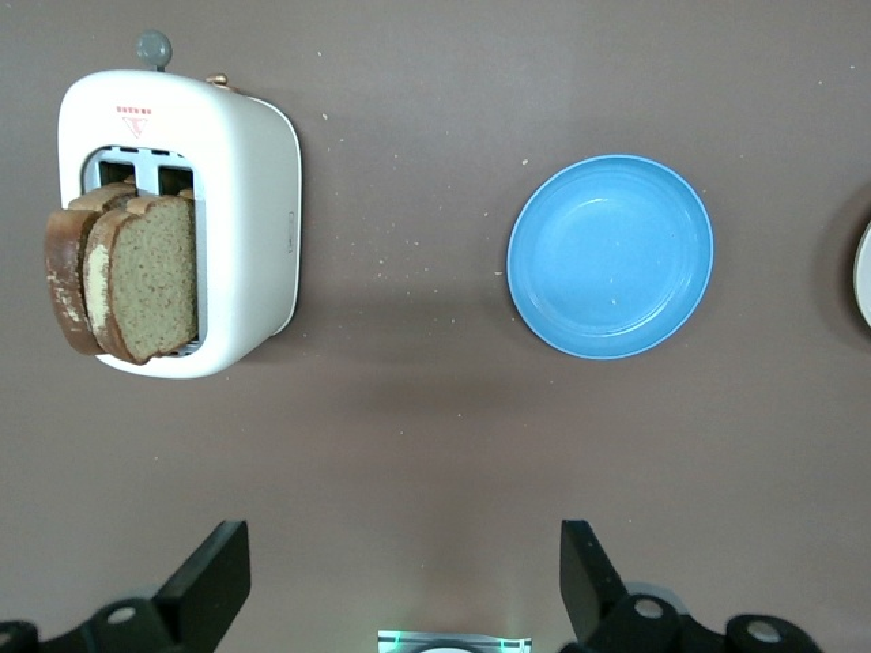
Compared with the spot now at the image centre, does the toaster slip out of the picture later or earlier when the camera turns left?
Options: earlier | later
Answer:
later
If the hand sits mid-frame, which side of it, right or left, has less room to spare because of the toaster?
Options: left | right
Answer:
left
